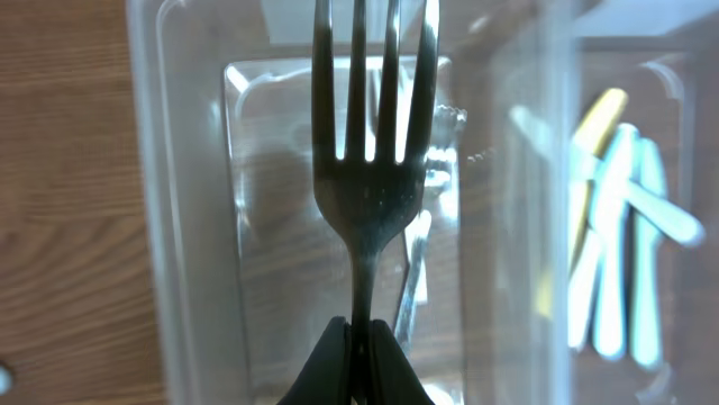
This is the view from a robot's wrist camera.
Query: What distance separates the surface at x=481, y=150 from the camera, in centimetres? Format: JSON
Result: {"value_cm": 27.0}
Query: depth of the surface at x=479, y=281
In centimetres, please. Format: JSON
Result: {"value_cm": 27.9}
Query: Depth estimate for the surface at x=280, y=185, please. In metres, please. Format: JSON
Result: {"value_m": 0.256}
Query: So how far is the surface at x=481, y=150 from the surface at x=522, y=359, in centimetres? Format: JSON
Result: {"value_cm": 17.0}
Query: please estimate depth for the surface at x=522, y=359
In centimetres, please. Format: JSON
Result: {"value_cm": 28.9}
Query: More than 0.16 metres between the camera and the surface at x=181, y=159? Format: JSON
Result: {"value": true}
